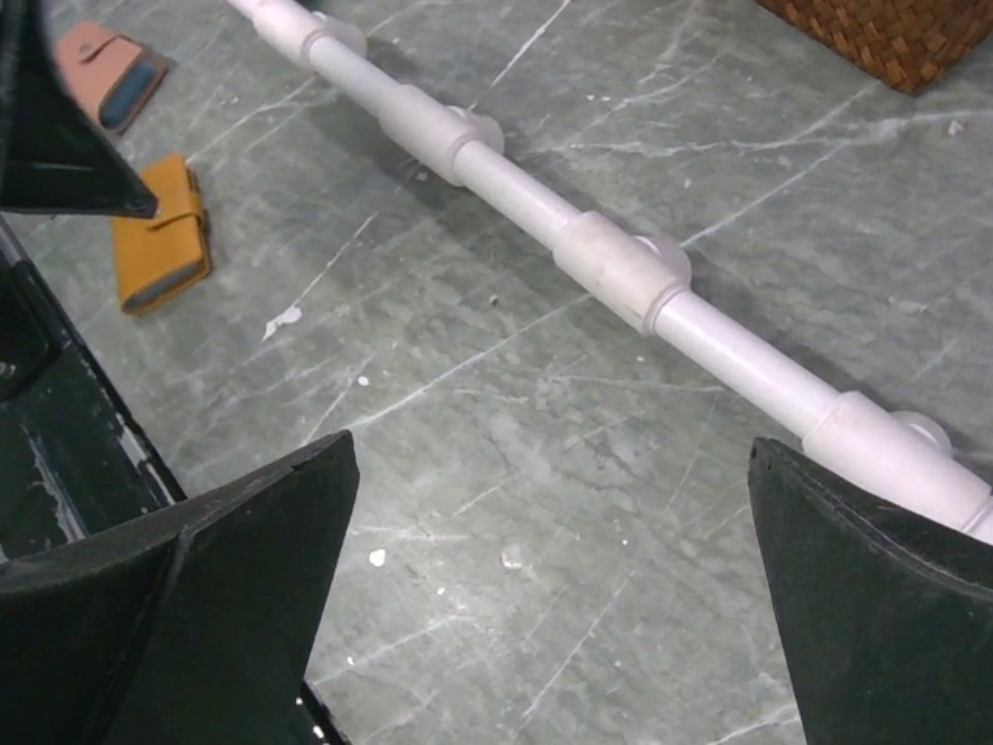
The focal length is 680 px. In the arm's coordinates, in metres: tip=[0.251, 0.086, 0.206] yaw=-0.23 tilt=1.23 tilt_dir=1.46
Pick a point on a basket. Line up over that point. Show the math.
Basket: pixel (902, 38)
Spot straight below the gripper: (686, 537)
Error right in the picture ≈ 0.127 m
Error up in the picture ≈ 0.235 m
Picture right, in the arm's axes = (cos(yaw), sin(yaw)) = (cos(-0.23), sin(-0.23)) = (0.974, -0.228)
Picture up, in the arm's axes = (-sin(yaw), cos(yaw)) = (0.228, 0.974)
Move = error right × picture right + error up × picture up = 0.127 × (0.974, -0.228) + 0.235 × (0.228, 0.974) = (0.177, 0.200) m
Goal = tip + move = (0.251, 0.086) + (0.177, 0.200) = (0.428, 0.286) m
Distance to move = √(0.177² + 0.200²) = 0.267 m
Lined up before the move (within 0.02 m)? 0.267 ≥ 0.02, so no
